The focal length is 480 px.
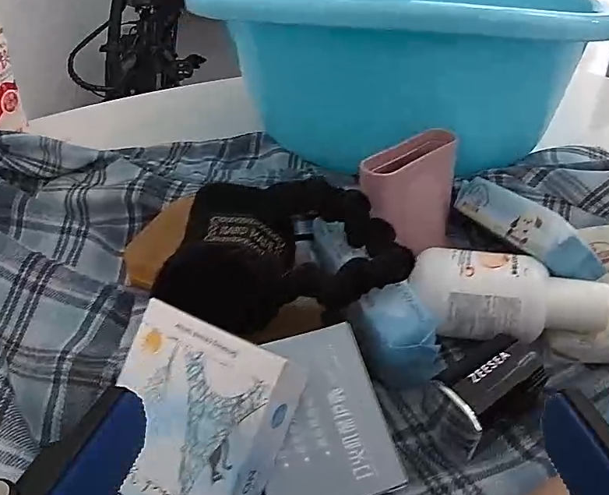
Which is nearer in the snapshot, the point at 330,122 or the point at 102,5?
the point at 330,122

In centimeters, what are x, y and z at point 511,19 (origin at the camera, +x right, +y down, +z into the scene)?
(8.9, -10.1, 17.9)

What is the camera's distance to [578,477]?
0.262 ft

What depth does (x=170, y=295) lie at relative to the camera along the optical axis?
18.4cm

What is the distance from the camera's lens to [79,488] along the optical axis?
0.074m

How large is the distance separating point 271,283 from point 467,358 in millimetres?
81

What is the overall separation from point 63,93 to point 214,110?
61.94 inches

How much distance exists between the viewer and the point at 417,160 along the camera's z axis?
21.0 cm

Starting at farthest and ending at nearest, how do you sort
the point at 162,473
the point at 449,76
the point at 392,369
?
the point at 449,76, the point at 392,369, the point at 162,473

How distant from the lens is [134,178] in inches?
11.59

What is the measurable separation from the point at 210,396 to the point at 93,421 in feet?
0.169

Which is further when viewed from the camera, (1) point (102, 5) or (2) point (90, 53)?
(1) point (102, 5)

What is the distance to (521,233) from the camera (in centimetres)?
20.2

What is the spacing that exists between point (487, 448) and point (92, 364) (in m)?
0.167

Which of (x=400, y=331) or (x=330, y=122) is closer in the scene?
(x=400, y=331)

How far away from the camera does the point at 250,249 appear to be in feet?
0.601

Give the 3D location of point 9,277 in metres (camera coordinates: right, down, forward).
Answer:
(-0.145, 0.014, 0.202)

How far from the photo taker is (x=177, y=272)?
0.603ft

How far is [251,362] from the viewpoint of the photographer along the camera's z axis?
0.445 feet

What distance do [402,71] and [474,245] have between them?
97mm

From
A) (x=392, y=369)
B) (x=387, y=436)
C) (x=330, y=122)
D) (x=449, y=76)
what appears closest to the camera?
(x=387, y=436)

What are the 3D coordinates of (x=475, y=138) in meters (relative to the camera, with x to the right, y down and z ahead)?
(0.095, -0.062, 0.252)

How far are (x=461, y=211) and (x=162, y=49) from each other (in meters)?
1.757
